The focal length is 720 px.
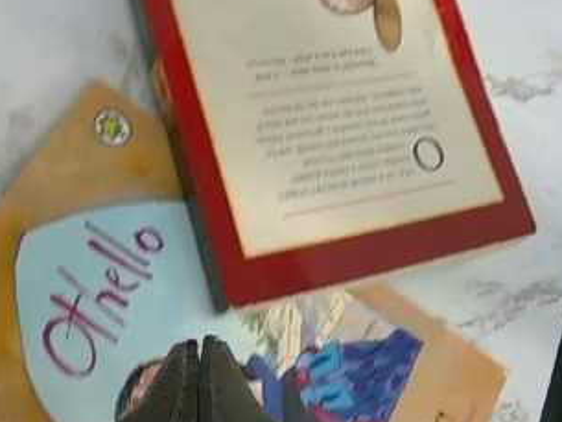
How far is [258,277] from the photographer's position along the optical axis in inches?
9.64

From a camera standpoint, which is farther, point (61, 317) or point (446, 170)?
point (446, 170)

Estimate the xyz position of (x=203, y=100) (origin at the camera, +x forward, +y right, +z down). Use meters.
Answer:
(0.258, -0.028, -0.039)

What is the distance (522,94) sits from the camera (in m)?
0.349

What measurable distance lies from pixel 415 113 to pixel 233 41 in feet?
0.251

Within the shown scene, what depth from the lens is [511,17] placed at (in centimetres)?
35.8

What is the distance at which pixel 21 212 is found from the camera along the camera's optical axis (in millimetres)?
230

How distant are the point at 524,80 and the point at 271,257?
17.2 cm

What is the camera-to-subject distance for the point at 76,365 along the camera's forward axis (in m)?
0.225

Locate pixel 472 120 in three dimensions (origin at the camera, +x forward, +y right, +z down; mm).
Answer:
(298, 75, -35)

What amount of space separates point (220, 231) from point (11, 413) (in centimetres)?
9.0

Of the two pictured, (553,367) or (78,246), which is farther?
(553,367)

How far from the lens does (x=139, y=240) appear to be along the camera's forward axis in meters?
0.243

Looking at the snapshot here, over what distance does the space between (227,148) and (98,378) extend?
9.1 cm

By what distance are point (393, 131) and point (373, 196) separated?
0.029 m

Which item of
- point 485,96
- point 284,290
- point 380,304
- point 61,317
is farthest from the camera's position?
point 485,96

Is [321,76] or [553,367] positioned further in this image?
[553,367]

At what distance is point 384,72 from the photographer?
0.955 ft

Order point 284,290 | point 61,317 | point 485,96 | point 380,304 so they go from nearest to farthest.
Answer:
point 61,317
point 284,290
point 380,304
point 485,96

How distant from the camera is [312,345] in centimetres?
26.2

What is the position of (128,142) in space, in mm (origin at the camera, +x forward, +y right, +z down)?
(255, -55, -24)

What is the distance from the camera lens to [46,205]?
0.767 ft

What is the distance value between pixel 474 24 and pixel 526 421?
178 millimetres
